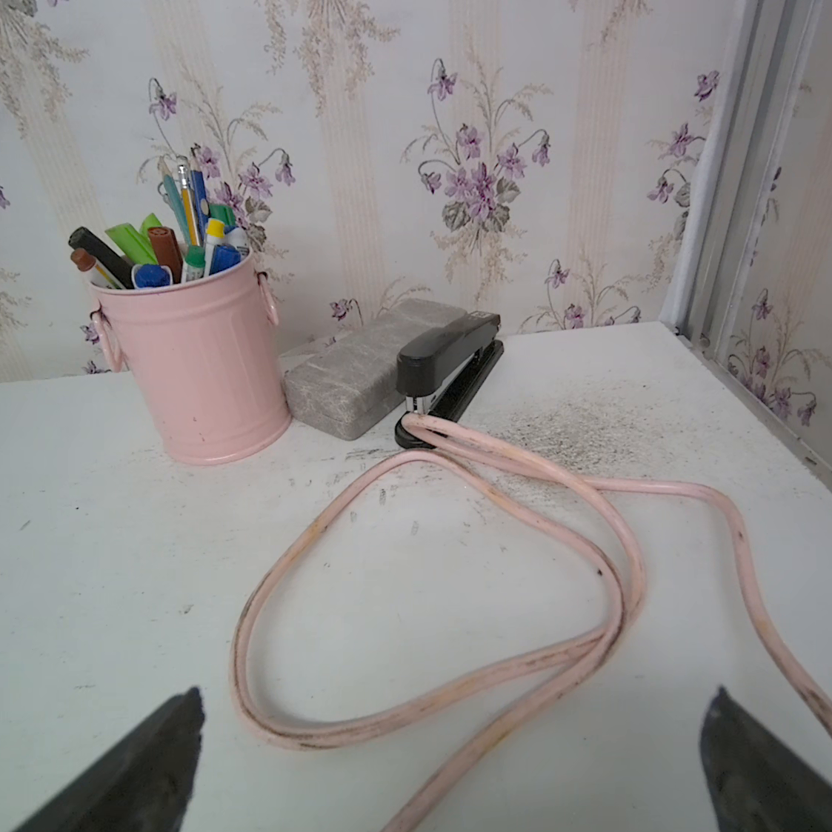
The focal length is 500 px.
From the end effector fingertips to the stapler at <447, 353> it is 26.6 centimetres.
